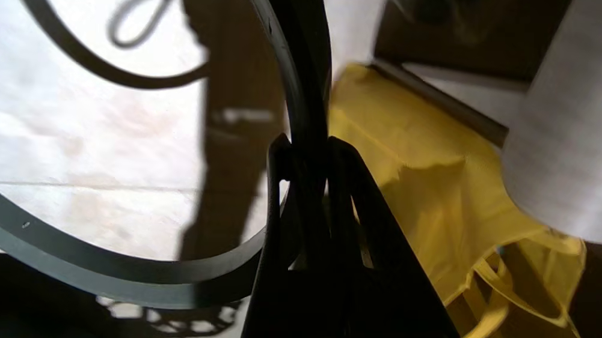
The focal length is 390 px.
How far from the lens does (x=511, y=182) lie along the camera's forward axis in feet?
0.865

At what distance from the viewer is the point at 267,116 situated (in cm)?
57.3

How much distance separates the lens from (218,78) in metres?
0.527

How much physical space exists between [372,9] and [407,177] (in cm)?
24.9

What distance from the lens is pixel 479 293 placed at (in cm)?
43.2

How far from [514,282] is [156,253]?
20.52 inches

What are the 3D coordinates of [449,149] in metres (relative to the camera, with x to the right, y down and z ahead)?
(0.141, -0.019, 0.371)

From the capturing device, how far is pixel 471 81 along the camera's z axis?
2.024 feet

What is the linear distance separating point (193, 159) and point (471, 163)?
39.0 cm

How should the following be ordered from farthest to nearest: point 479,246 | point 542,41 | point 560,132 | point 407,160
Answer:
point 542,41
point 407,160
point 479,246
point 560,132

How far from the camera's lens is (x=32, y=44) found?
1.477 feet

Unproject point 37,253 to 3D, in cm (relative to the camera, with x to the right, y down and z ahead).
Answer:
(-14.1, 4.5, 20.1)

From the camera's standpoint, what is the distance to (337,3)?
518mm

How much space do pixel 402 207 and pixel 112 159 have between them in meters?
0.403

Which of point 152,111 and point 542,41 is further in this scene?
point 542,41

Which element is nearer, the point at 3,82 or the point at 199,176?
the point at 3,82

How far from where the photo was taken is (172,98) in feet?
1.719

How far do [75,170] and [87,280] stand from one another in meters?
0.414

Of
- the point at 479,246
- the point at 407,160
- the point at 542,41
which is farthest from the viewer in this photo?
the point at 542,41

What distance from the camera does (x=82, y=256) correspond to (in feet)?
0.663

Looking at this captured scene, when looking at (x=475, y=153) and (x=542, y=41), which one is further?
(x=542, y=41)

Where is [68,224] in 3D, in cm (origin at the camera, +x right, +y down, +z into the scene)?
(-35.5, 8.4, 57.6)

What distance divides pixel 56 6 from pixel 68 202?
0.902ft
